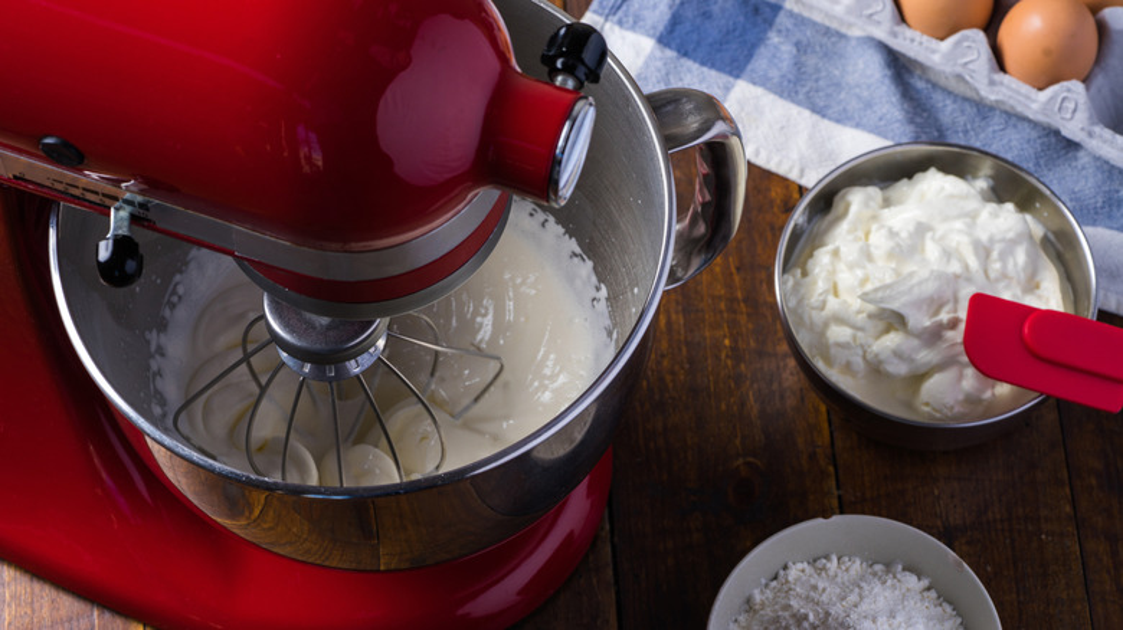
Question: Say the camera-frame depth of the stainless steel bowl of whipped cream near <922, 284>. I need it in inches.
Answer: 25.9 in

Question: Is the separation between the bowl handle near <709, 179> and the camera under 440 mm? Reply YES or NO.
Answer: NO

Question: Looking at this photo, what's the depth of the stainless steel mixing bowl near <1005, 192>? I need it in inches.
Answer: 28.0 in

